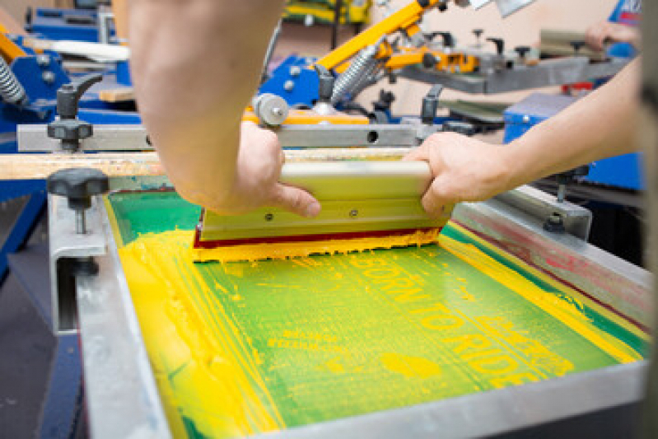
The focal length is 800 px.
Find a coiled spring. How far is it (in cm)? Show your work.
Position in the image: (356, 72)
Edge pixels: (331, 103), (379, 43)
Size in pixels = √((379 - 331)² + (103 - 43)²) = 77 px
Actual size ≈ 15.0 cm
Distance from the camera = focal length × actual size / size in pixels = 800 × 15.0 / 77 = 155.8 cm
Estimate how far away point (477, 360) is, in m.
0.84
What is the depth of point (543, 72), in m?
2.10
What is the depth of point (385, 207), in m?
1.03
